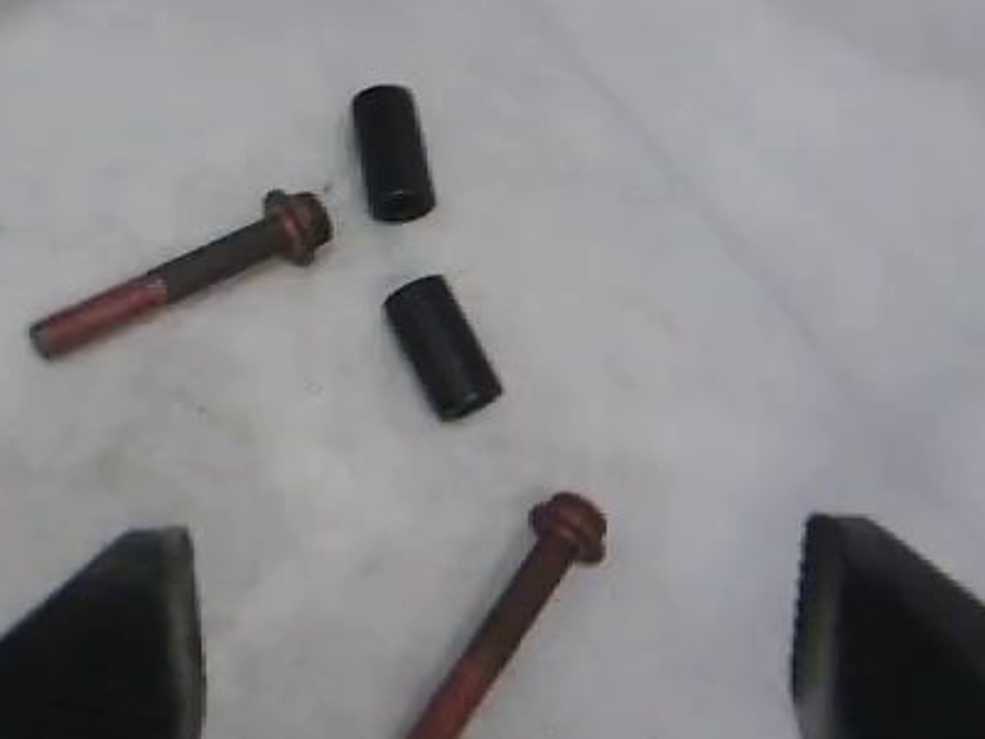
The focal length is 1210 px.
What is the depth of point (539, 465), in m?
0.297
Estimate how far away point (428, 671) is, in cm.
26.3
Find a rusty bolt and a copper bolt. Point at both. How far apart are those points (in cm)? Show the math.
Rusty bolt: pixel (293, 227), depth ≈ 27.9 cm
Copper bolt: pixel (571, 526), depth ≈ 27.1 cm
Gap in the image plane ≈ 9.2 cm
Depth gap = 27.9 - 27.1 = 0.8 cm
Straight-line distance = sqrt(gap in the image plane^2 + depth gap^2) = sqrt(9.2^2 + 0.8^2) = 9.2 cm
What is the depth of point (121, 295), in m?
0.263
